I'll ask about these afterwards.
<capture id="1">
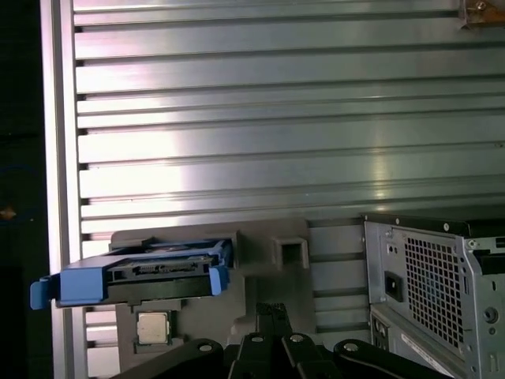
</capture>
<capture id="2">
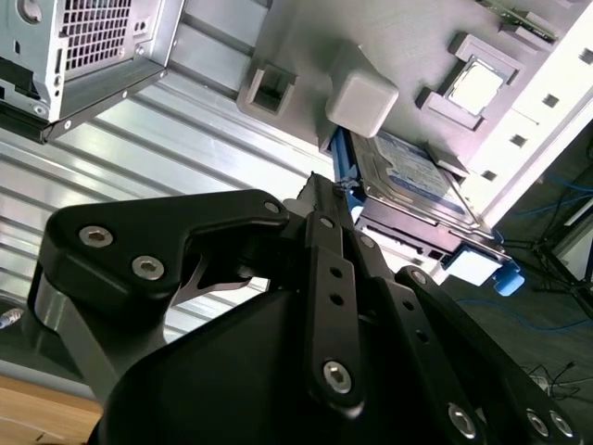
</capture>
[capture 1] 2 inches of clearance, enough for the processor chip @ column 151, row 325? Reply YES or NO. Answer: YES
